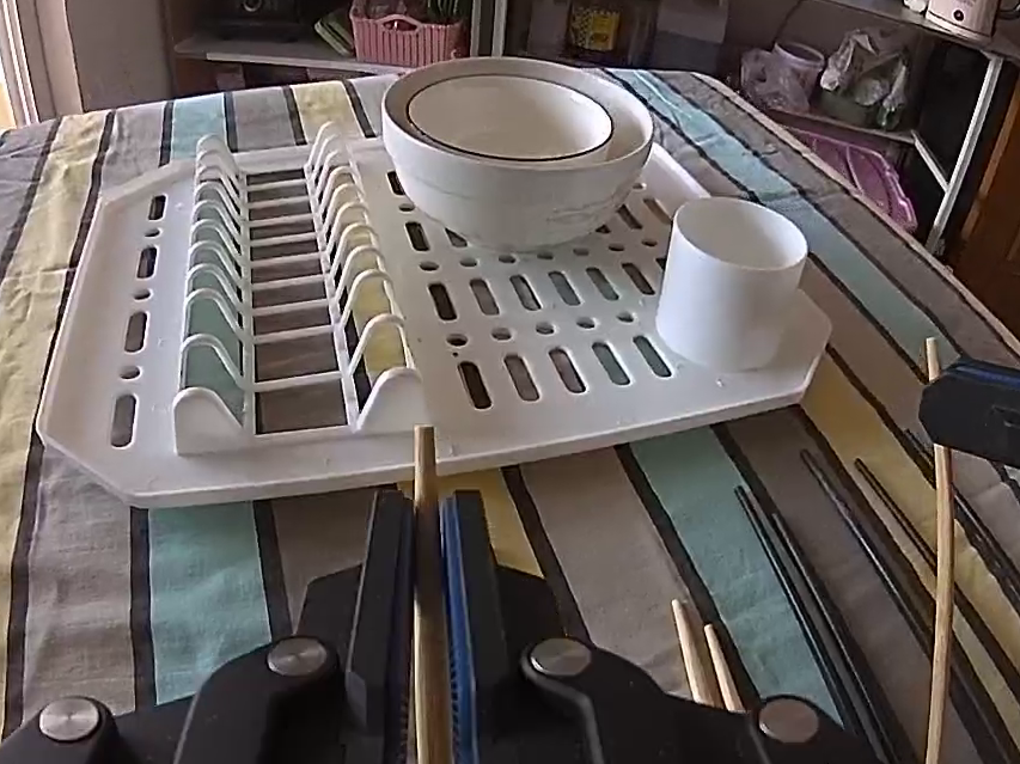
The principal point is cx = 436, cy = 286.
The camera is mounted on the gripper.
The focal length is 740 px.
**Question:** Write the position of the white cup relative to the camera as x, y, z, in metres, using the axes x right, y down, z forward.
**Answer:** 0.142, -0.011, 0.315

